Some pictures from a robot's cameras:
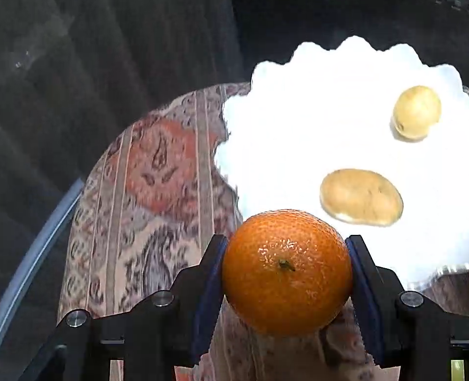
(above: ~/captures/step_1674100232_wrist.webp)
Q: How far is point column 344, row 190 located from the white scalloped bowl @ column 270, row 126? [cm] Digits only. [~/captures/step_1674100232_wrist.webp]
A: 10.6
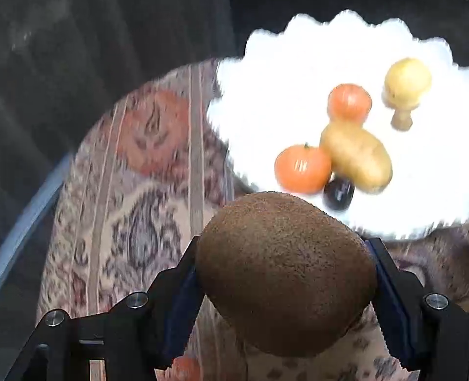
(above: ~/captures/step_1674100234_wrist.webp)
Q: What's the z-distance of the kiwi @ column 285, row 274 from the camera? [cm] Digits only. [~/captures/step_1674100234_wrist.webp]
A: 8.1
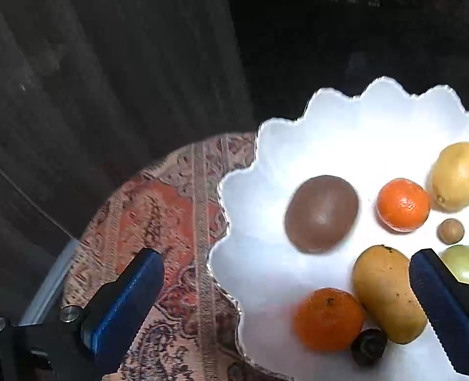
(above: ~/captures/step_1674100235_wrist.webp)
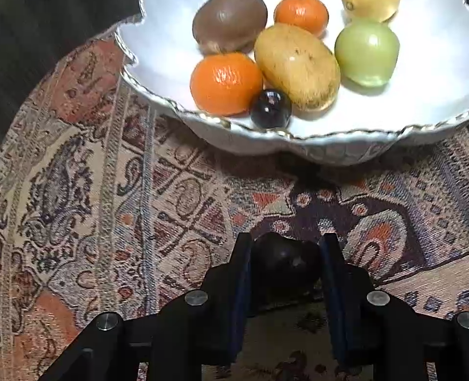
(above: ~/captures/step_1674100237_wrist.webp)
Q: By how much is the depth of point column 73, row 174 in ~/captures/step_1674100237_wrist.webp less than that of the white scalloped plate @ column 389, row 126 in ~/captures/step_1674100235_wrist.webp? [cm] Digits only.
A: 3.9
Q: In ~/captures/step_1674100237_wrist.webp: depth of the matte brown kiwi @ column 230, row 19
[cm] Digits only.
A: 20.3
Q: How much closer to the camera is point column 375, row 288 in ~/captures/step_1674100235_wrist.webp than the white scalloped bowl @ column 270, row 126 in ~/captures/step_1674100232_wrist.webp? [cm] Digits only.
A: 12.2
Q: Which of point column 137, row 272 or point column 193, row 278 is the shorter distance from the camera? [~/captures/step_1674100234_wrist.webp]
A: point column 193, row 278
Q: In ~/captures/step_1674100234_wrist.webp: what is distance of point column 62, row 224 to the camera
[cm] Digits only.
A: 29.0
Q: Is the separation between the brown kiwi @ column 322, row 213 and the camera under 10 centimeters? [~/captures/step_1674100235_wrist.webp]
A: No
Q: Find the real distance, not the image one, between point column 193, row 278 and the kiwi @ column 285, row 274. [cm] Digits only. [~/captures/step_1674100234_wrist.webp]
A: 3.2
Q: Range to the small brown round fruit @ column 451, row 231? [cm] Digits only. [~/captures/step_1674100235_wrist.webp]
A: 19.8
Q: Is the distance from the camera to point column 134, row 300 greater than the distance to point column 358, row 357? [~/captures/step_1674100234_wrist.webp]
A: No
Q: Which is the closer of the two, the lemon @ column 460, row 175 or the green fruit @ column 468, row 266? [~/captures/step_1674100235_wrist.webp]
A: green fruit
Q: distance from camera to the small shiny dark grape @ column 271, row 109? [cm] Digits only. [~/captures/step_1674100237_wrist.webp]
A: 16.9
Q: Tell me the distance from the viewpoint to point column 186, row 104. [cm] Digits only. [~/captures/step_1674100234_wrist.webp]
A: 35.6
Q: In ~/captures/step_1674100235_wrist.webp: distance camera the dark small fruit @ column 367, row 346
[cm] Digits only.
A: 16.8
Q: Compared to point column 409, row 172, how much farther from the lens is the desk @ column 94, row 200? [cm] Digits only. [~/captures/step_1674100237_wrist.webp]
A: 3.3
